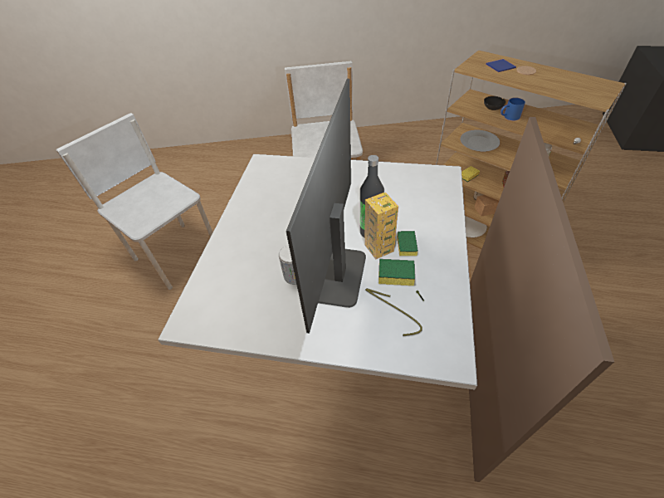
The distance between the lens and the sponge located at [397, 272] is 1153 millimeters.
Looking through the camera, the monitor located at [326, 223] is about 958 millimeters away.
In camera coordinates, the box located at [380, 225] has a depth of 1132 millimeters.
